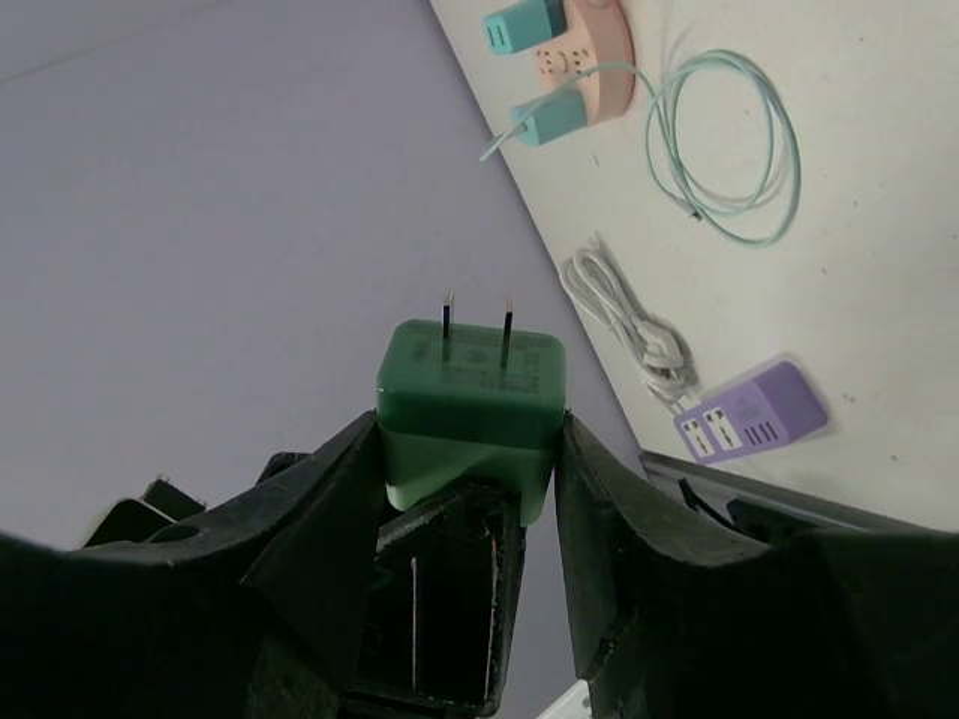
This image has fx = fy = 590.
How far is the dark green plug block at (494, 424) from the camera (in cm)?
12.6
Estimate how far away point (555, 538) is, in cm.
72.5
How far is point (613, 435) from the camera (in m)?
0.749
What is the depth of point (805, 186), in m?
0.312
